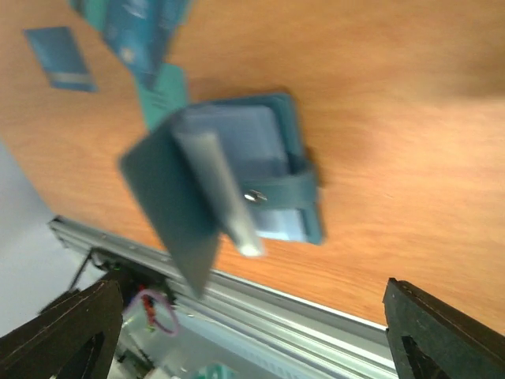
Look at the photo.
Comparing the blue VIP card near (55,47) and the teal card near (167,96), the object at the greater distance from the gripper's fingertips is the blue VIP card.
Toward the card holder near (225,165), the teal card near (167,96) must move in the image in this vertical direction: down.
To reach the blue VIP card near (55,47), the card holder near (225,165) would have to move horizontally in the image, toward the left.
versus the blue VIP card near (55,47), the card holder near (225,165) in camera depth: closer
